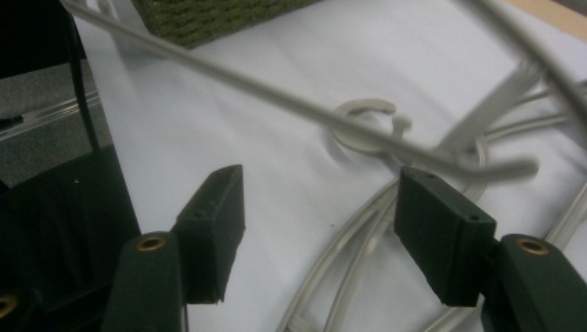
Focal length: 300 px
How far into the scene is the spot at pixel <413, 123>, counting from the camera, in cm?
28.4 centimetres.
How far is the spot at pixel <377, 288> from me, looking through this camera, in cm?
20.7 centimetres.
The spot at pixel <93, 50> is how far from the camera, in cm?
35.7 centimetres.
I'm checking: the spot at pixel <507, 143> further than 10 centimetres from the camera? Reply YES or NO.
YES.
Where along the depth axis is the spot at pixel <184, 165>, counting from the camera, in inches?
10.5 inches.
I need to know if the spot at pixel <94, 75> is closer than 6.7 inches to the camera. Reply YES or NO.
NO.
